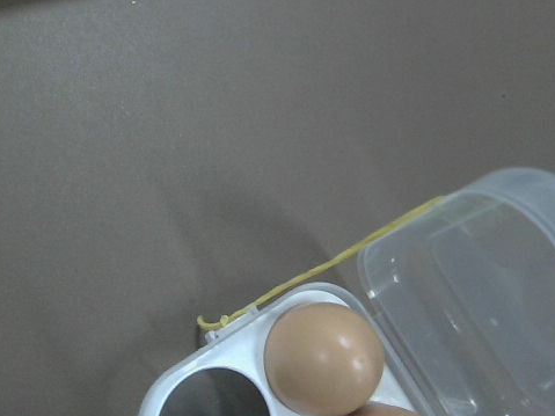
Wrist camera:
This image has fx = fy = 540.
- the surface at (52, 329) to the surface at (93, 55) straight line (centimetres): 13.1
- depth order the surface at (374, 343) vs the surface at (84, 247) - farther: surface at (84, 247)
- the surface at (93, 55) distance from viewpoint (centimetres): 26.1
- Euclidean distance the surface at (204, 27) to the surface at (374, 343) (centimetres): 18.9
- the surface at (452, 124) or the surface at (52, 329) in front: surface at (52, 329)
- true distance the surface at (102, 60) to the surface at (452, 124) (centimetres): 20.1
- the surface at (102, 60) distance from viewpoint (centimetres): 26.1
- the surface at (204, 27) distance to camera (centimetres): 28.8
